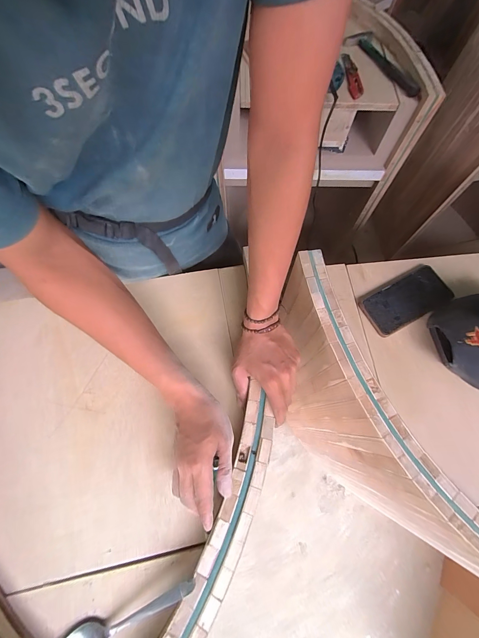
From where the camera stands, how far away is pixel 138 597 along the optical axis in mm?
385

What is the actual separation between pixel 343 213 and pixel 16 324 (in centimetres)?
120.0

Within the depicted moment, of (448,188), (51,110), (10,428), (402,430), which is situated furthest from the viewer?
(448,188)

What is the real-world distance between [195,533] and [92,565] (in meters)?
0.14

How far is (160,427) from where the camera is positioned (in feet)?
1.49

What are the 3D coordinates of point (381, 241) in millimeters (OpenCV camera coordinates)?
(771, -425, 1504)

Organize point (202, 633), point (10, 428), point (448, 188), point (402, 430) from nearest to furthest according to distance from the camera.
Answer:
point (202, 633)
point (402, 430)
point (10, 428)
point (448, 188)

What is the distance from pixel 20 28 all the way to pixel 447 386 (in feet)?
2.07

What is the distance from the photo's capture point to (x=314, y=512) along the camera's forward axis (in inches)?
47.32

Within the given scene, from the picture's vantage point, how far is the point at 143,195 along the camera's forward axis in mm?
318

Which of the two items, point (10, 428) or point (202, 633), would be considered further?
point (10, 428)

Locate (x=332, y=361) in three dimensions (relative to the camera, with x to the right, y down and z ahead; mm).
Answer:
(154, 69, 470)

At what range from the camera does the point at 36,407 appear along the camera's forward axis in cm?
46.4

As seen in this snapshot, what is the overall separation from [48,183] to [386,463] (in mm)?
555

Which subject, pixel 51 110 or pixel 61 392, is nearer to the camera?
pixel 51 110

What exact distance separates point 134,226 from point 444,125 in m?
1.42

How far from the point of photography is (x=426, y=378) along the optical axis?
0.48 meters

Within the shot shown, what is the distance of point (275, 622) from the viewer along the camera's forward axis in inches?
43.61

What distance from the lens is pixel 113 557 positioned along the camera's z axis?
1.321ft

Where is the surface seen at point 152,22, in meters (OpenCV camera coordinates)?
(-0.055, -0.190, 0.178)

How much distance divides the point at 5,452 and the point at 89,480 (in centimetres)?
13.3

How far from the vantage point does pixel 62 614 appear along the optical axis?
0.39m

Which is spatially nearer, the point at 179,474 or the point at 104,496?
the point at 179,474
